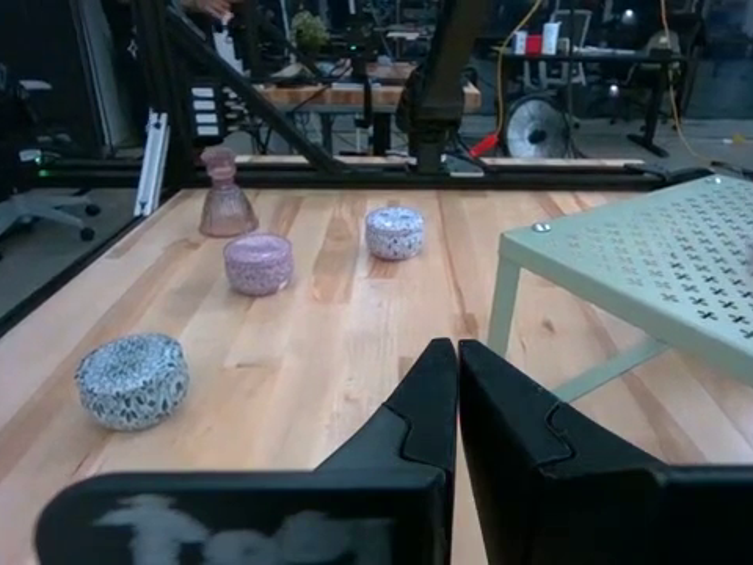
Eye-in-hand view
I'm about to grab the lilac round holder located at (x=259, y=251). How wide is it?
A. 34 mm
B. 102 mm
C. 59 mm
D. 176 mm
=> C.
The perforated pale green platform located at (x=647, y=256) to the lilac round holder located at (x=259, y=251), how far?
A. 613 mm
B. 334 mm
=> B.
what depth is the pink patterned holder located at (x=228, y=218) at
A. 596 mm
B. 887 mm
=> A.
